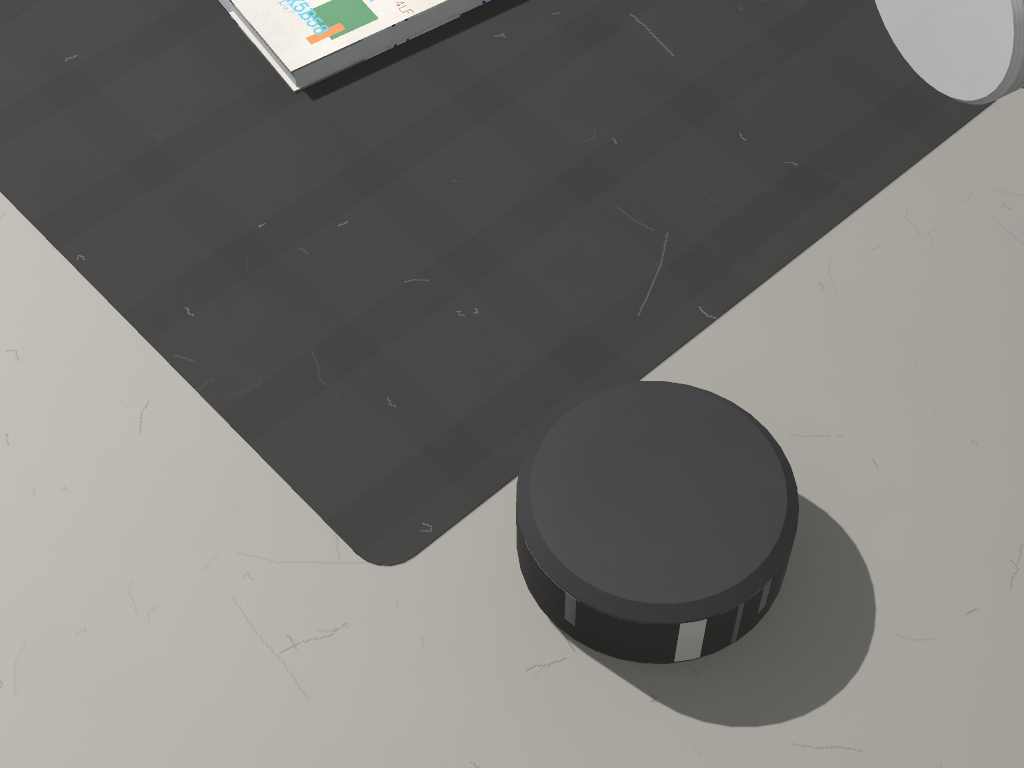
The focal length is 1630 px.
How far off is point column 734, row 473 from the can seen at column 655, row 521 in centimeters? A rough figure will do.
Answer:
3
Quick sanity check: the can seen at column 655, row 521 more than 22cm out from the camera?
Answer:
Yes
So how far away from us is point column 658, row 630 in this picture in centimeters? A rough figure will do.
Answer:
47
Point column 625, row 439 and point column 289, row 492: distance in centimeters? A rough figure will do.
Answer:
11
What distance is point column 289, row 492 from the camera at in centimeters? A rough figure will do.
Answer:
53
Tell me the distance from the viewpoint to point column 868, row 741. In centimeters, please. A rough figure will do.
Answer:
48
